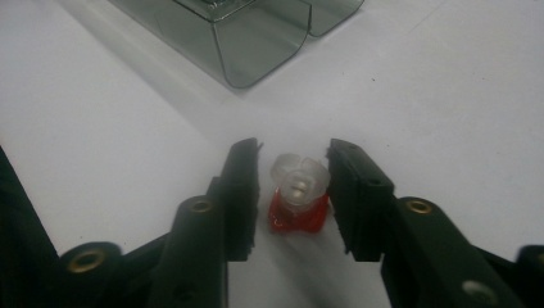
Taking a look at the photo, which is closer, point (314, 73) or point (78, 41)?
point (314, 73)

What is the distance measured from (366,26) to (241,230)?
15.7cm

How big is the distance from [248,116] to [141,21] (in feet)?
0.388

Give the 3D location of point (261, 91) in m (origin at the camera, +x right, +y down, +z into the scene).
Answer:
(-0.005, -0.033, 0.147)

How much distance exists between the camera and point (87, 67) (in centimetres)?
16.9

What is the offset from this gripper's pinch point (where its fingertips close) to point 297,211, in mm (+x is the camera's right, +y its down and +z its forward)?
(0, 14, -11)

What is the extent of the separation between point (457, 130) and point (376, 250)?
8.7cm

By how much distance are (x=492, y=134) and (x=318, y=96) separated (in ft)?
0.263

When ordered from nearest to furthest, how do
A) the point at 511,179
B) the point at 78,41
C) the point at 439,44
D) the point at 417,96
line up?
the point at 511,179, the point at 417,96, the point at 439,44, the point at 78,41

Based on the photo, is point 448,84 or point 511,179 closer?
point 511,179

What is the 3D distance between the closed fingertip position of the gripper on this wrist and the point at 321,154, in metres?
0.018

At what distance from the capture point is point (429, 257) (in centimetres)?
5.1

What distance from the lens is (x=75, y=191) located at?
0.120m

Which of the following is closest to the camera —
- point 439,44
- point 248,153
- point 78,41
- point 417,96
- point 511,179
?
point 248,153

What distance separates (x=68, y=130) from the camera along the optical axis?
0.462ft

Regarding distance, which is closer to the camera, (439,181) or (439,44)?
(439,181)

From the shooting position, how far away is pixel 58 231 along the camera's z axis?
11.0 centimetres

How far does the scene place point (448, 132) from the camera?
126 millimetres

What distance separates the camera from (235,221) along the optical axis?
0.073m

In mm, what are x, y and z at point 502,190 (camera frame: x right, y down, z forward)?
(92, 15, 110)

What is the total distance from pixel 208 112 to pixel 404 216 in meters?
0.106

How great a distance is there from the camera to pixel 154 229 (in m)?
0.109

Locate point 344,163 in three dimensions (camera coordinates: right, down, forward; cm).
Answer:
(2.1, 0.3, 8.1)

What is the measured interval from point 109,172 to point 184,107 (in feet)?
0.154

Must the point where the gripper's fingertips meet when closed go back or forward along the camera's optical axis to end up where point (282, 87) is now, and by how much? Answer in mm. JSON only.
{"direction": "forward", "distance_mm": 35}

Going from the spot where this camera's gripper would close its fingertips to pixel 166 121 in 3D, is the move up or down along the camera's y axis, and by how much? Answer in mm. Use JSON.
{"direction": "up", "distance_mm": 23}

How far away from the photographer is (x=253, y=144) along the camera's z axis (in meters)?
0.096
